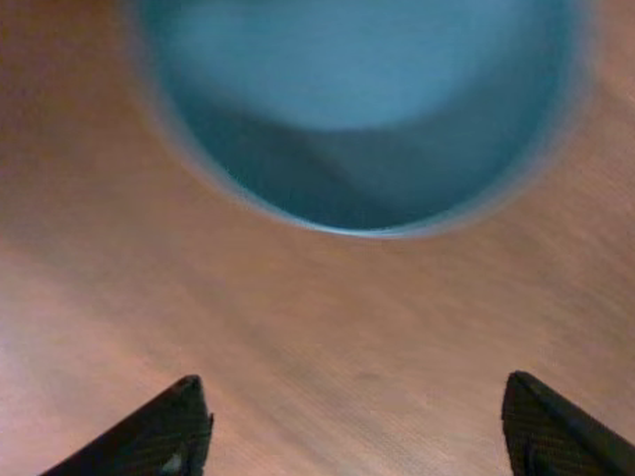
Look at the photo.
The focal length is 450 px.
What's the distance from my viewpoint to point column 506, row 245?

Approx. 0.245 metres

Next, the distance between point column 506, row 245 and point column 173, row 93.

Approx. 0.192 metres

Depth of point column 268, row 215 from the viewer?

Approx. 0.242 metres

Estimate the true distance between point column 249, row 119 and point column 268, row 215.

Approx. 0.052 metres

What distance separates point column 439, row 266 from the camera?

Approx. 0.243 metres

